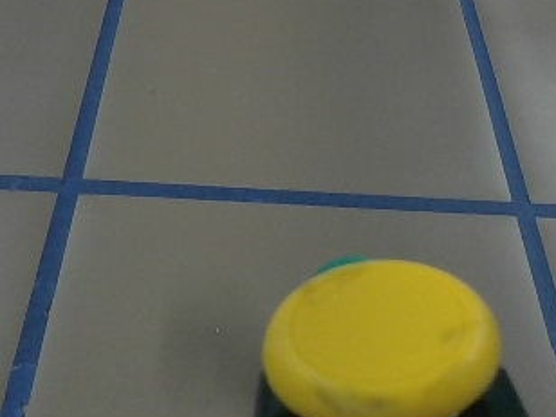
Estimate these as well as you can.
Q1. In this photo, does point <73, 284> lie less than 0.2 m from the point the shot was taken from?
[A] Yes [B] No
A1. B

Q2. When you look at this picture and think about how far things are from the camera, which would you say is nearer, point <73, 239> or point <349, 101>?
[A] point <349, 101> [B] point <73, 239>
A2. B

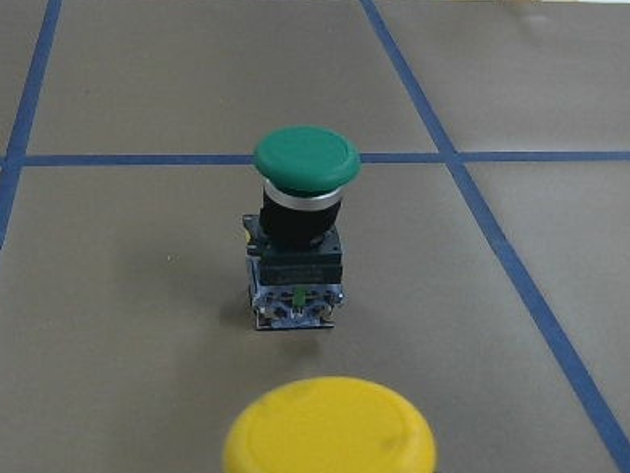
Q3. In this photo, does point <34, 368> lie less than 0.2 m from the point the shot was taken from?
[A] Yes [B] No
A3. B

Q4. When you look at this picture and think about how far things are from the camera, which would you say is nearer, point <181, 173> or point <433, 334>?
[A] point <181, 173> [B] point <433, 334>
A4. B

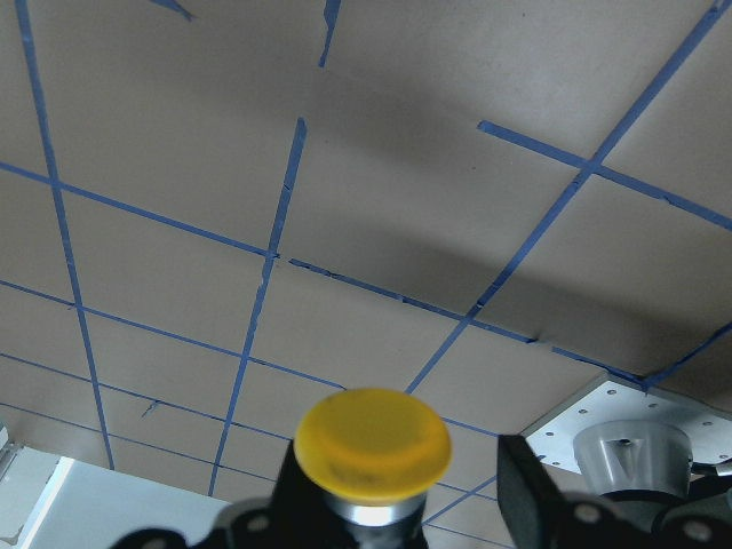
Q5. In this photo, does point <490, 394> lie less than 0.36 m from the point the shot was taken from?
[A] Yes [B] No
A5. B

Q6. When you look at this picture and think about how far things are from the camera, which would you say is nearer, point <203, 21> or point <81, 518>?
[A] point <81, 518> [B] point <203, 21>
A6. B

